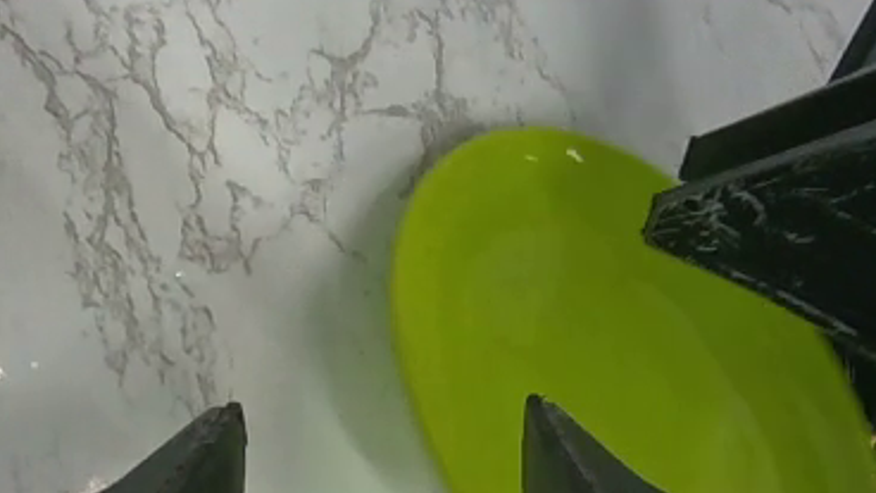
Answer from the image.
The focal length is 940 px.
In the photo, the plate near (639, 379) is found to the right of the gripper.
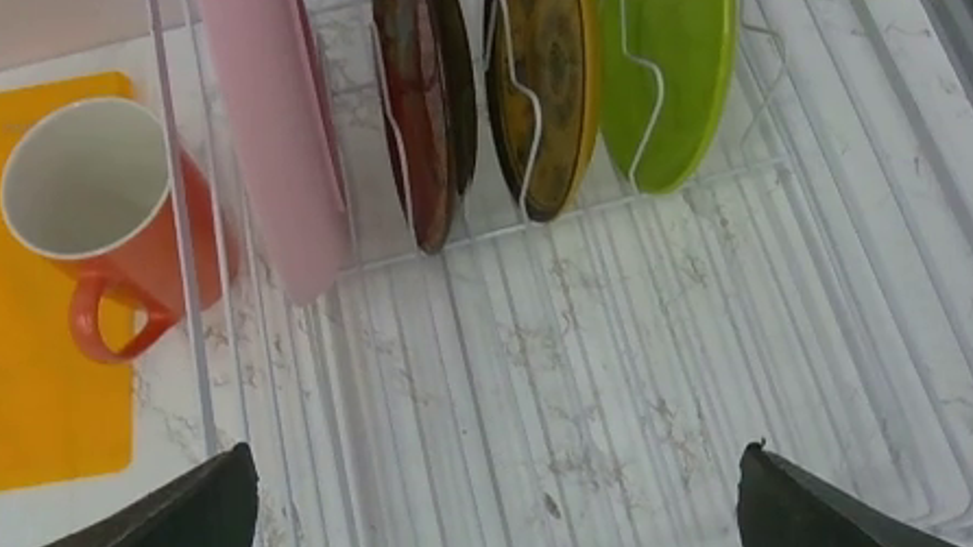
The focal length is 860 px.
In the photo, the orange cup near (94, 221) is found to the left of the gripper.
